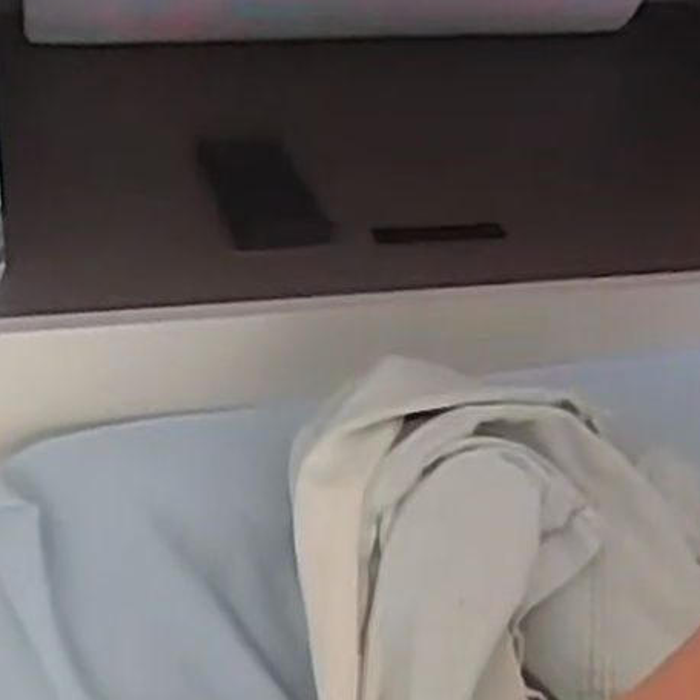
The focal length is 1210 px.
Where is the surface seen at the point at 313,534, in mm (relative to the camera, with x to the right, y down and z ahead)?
(-18, 92, 598)

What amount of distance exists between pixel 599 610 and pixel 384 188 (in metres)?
0.677

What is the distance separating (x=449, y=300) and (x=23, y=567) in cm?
35.4

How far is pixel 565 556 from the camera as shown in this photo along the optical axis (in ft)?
2.043

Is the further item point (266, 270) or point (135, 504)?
point (266, 270)

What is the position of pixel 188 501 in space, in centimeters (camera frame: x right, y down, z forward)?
(-10.0, 9.3, 74.2)

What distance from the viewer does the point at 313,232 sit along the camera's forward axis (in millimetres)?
895

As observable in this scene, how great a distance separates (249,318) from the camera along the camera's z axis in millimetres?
809

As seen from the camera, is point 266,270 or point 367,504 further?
point 266,270

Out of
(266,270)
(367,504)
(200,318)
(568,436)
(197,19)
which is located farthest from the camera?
(197,19)

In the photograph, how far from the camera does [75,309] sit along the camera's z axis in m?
0.796

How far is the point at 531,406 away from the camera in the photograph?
68.9 cm

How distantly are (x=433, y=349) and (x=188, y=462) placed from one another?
0.195m

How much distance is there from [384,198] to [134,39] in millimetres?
311

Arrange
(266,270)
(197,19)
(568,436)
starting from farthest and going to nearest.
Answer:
(197,19) → (266,270) → (568,436)

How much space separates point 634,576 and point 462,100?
816mm

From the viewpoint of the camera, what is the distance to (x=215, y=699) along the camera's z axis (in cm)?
62.2

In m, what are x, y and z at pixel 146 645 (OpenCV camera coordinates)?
(-0.108, 0.157, 0.637)

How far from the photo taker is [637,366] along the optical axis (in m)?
0.913

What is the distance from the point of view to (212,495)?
75.7 cm

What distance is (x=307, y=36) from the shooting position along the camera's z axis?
131.9 centimetres

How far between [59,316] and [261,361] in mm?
140

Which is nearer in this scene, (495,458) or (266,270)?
(495,458)
